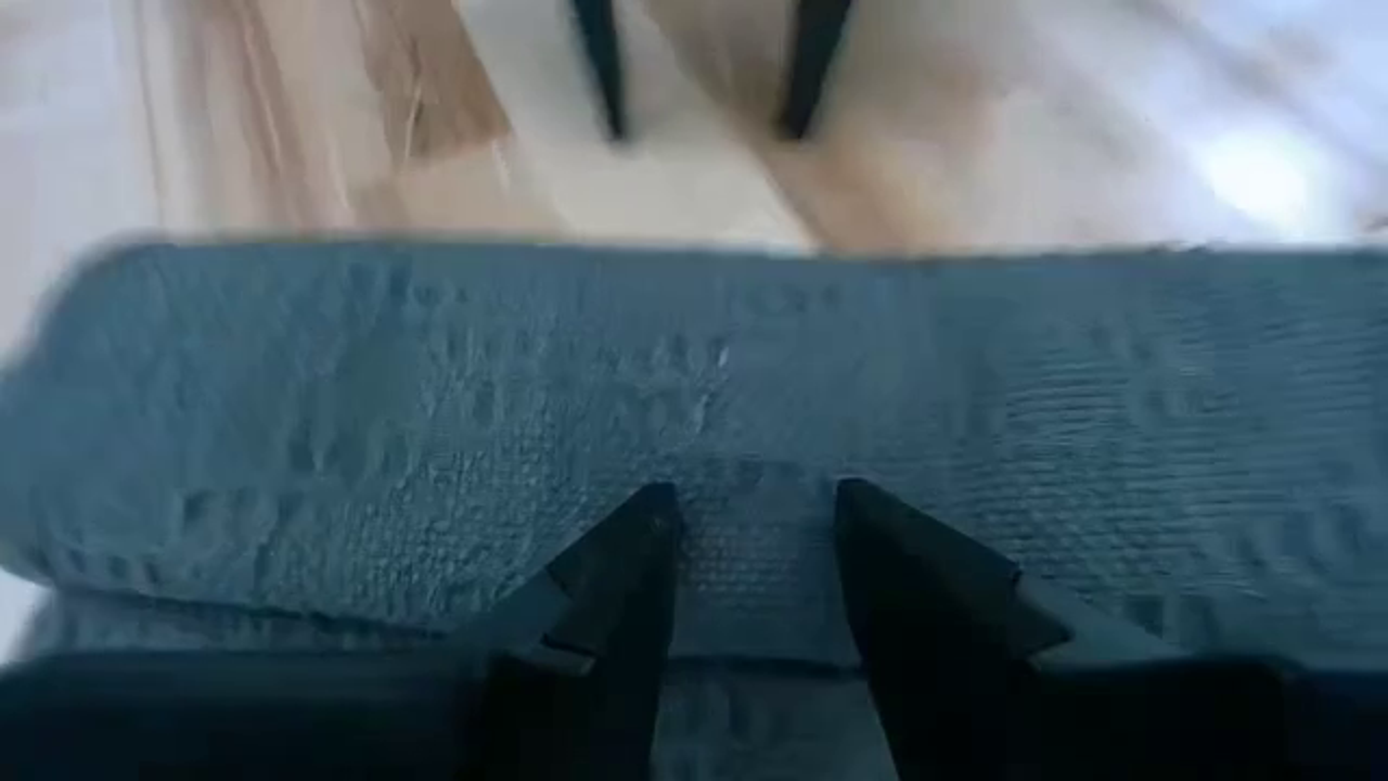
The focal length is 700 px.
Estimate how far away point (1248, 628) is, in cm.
9.9
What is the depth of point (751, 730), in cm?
9.9
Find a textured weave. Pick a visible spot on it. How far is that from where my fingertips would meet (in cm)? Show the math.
Where the fingertips would meet: at (765, 520), depth ≈ 11.0 cm
Textured weave: at (326, 426), depth ≈ 11.6 cm
Forward = object depth - fingertip depth = 11.6 - 11.0 = 0.6 cm
Right of the fingertips ≈ -7.2 cm
Down from the fingertips ≈ -1.4 cm
Straight-line distance = √(forward² + right² + down²) = √(0.6² + (-7.2)² + (-1.4)²) = 7.4 cm
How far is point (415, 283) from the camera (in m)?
0.129
